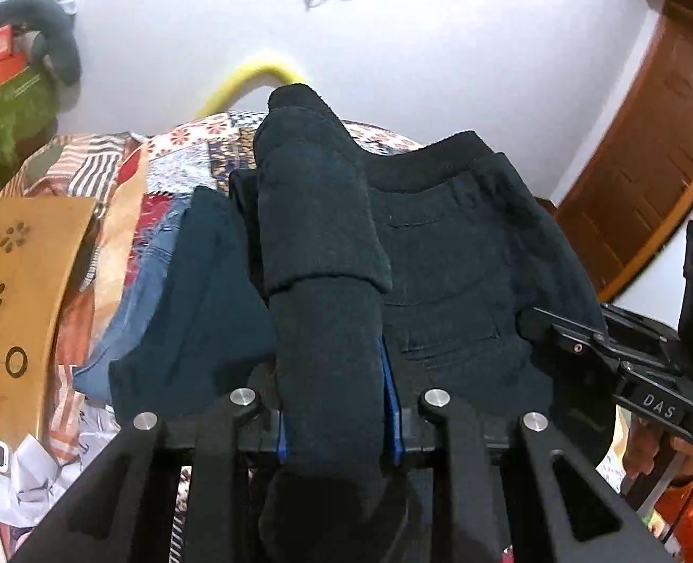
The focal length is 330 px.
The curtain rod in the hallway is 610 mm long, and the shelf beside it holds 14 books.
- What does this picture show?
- It shows black gripper jaws holding a black piece of clothing over a patterned cover in a room.
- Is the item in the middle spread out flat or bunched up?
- Bunched up
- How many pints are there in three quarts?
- There are six pints in three quarts.
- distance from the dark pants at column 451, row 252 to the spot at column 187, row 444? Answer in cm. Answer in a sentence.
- I get 16.9 centimetres.
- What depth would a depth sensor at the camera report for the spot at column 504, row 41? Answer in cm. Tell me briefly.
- 111.1 centimetres from the camera.
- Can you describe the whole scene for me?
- A black garment is held up and bunched between the jaws of a black gripper, above a colourful patchwork-patterned cover. A dark garment and a blue denim one lie behind it on the left, next to a wooden panel with cut-out shapes. A hand holds another black device marked DAS on the right, with a pale wall and a brown door behind.
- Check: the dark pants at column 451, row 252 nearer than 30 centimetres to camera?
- yes
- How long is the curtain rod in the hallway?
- 610 mm
